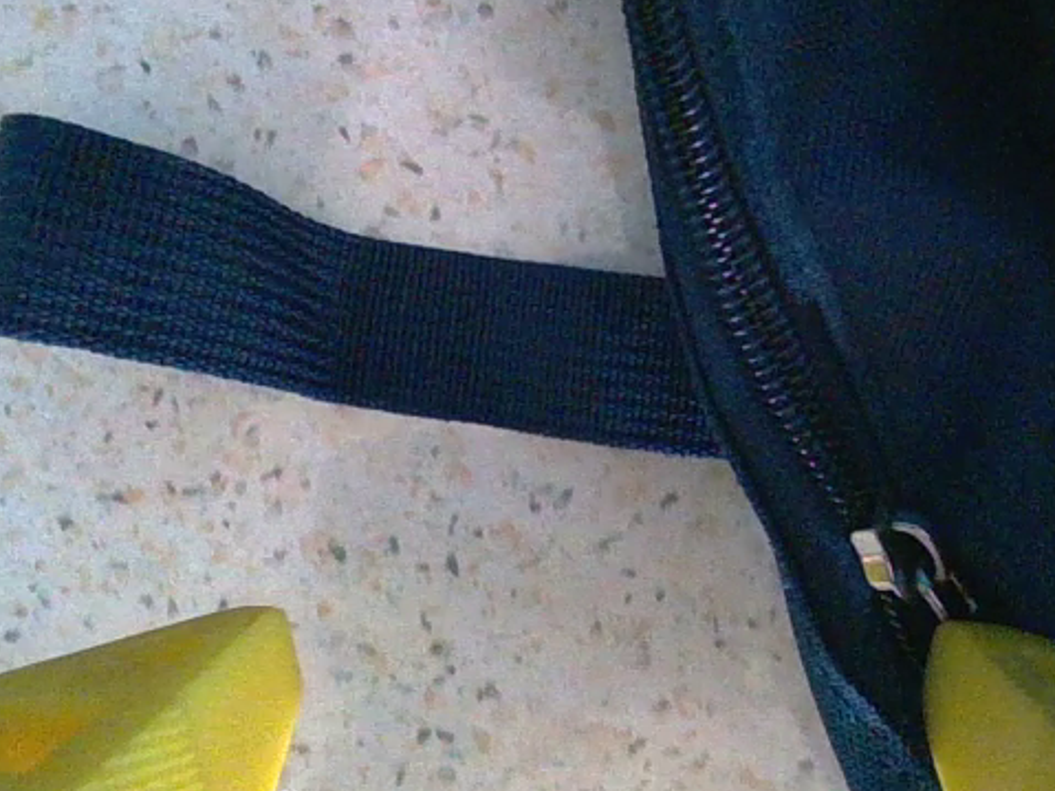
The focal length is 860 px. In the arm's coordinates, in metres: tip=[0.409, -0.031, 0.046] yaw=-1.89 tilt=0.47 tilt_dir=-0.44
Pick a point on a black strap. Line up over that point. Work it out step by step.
Black strap: at (313, 316)
Where the gripper would land: (598, 578)
Error right in the image ≈ -0.041 m
Error up in the image ≈ 0.038 m
Image right, in the arm's axes = (cos(yaw), sin(yaw)) = (cos(-1.89), sin(-1.89)) = (-0.314, -0.949)
Image up, in the arm's axes = (-sin(yaw), cos(yaw)) = (0.949, -0.314)
Move = error right * image right + error up * image up = -0.041 * (-0.314, -0.949) + 0.038 * (0.949, -0.314) = (0.049, 0.027) m
Goal = tip + move = (0.409, -0.031) + (0.049, 0.027) = (0.458, -0.004) m
Length of the move = sqrt(0.049^2 + 0.027^2) = 0.056 m
Lined up before moving (within 0.02 m)? 0.056 >= 0.02, so no
